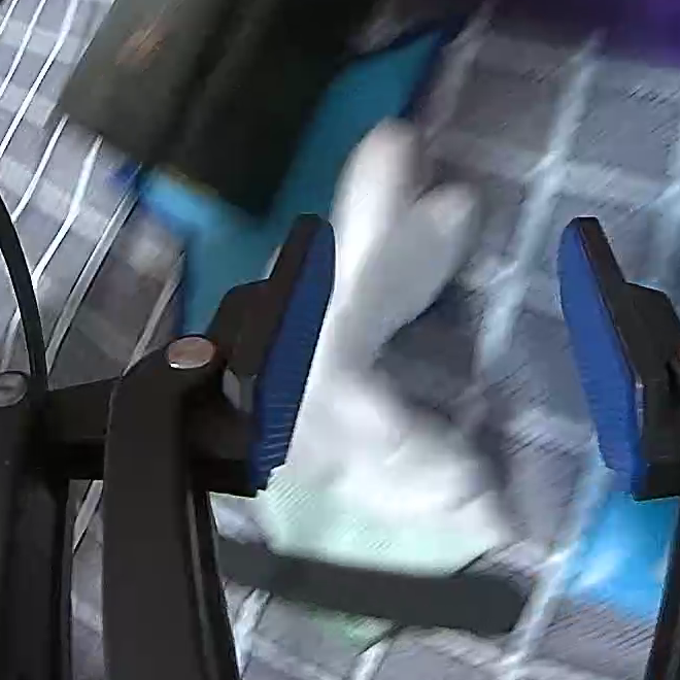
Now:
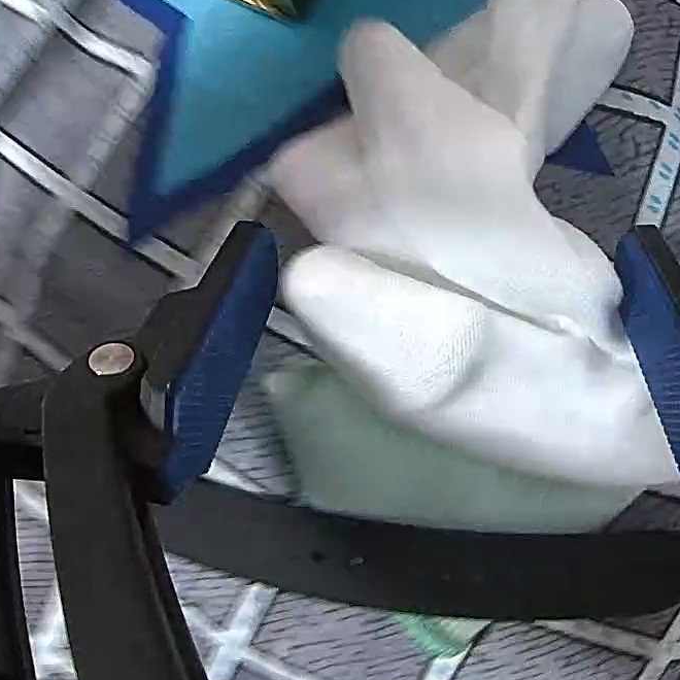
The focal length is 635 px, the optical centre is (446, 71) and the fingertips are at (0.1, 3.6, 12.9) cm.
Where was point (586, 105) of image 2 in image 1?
[435, 280]
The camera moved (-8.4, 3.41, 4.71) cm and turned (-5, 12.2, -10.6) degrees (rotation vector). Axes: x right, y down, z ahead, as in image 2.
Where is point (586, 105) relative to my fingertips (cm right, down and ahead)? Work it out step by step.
Match in image 1: (435, 280)
Lens distortion: small
Without the rotation = (435, 280) rotated by (5, -12.2, 10.6) degrees = (266, 208)
Shift in x = 266 - 586 = -320 px
Pixels from centre = 266 - 446 = -180 px
Depth = (focal length × move right - pixels from centre × move ahead) / shift = (635 × (-8.4) - (-180) × 4.71) / (-320) = (-5334 - (-847.8)) / (-320) = -4486.2 / (-320) = 14.0 cm
Right of the camera = (x - centre x) × depth / focal length = (586 - 446) × 14.0 / 635 = 3.1 cm
Down from the camera = (y - centre y) × depth / focal length = (105 - 71) × 14.0 / 635 = 0.7 cm
Offset = (right, down, depth) - fingertips = (3.1, 0.7, 14.0) - (0.1, 3.6, 12.9) = (3.0, -2.9, 1.1) cm
Between the fingers? no
